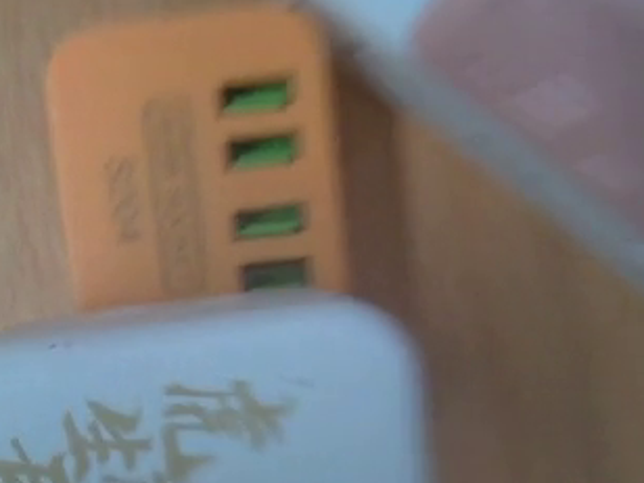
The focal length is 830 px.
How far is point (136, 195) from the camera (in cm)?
14.3
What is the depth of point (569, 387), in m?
0.177
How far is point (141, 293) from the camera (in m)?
0.144
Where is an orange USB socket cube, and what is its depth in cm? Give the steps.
Location: (193, 120)
Opposite edges: (56, 170), (337, 145)
Span in pixels = √((337 - 56)² + (170 - 145)²) = 282 px
True span ≈ 4.9 cm
Depth = focal length · true span / span in pixels = 830 · 4.9 / 282 = 14.4 cm
